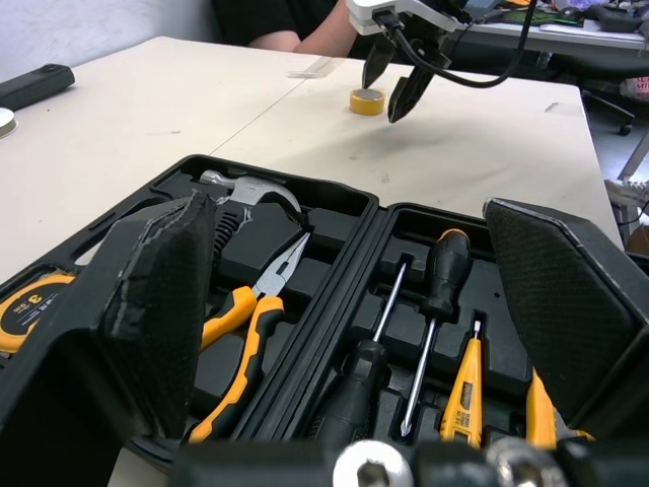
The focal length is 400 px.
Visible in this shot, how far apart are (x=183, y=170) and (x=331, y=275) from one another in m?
0.209

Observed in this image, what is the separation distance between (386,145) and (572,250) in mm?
429

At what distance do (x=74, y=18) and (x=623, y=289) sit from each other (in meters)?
0.932

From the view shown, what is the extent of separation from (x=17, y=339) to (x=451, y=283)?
0.842 feet

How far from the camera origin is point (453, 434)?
0.184 meters

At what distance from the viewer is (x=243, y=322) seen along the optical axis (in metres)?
0.236

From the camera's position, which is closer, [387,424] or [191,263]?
[191,263]

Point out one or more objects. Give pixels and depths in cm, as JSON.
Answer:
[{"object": "roll", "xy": [367, 100], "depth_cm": 54.2}]

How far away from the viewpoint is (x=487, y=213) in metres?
0.101

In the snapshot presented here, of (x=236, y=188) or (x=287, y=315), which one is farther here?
(x=236, y=188)

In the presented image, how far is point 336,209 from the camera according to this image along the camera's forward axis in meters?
0.343

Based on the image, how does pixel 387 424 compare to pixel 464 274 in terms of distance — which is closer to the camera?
pixel 387 424

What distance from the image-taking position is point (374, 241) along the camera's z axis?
286mm

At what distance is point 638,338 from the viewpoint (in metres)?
0.055

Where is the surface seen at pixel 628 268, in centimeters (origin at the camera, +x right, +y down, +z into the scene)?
(4.8, 0.4, 6.2)

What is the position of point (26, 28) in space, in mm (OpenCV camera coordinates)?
(-491, -352, 653)

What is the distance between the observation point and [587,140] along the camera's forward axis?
496 millimetres

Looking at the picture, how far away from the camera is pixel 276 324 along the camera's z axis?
0.231 metres
